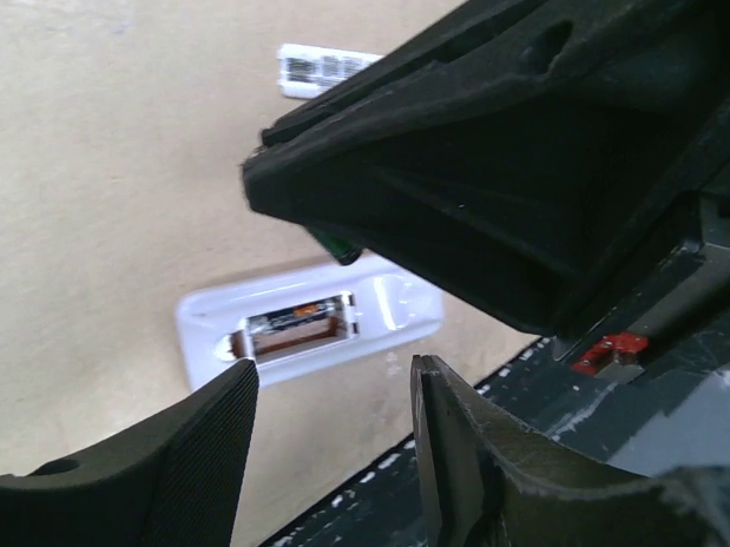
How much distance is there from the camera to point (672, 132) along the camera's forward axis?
7.3 centimetres

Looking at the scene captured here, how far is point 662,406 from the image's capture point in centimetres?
38.5

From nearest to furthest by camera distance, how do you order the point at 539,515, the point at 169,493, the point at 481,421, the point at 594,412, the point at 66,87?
the point at 539,515
the point at 169,493
the point at 481,421
the point at 66,87
the point at 594,412

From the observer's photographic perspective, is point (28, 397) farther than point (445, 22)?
Yes

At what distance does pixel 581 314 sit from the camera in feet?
0.335

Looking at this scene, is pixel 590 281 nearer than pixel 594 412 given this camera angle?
Yes

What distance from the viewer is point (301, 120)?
12.0 cm

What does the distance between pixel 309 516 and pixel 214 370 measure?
10.3cm

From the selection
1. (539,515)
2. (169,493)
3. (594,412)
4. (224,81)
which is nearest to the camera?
(539,515)

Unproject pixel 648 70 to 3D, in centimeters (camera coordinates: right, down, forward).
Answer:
(3.7, -2.7, 6.7)

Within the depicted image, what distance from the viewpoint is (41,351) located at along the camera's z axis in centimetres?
20.0

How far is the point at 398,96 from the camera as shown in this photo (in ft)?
0.307

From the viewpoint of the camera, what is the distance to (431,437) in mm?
111

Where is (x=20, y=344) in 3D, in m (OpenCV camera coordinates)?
(-0.135, 0.028, 0.197)

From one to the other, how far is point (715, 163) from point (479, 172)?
0.041m

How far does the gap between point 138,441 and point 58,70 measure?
0.175m

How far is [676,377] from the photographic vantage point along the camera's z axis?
1.281ft

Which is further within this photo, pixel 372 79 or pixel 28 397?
pixel 28 397

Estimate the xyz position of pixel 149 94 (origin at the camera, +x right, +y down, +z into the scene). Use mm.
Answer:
(-90, -74, 211)

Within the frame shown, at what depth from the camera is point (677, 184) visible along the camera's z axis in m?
0.073

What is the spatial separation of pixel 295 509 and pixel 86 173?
0.611ft

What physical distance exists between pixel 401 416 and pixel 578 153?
21.9 centimetres

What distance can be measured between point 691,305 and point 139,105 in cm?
20.9
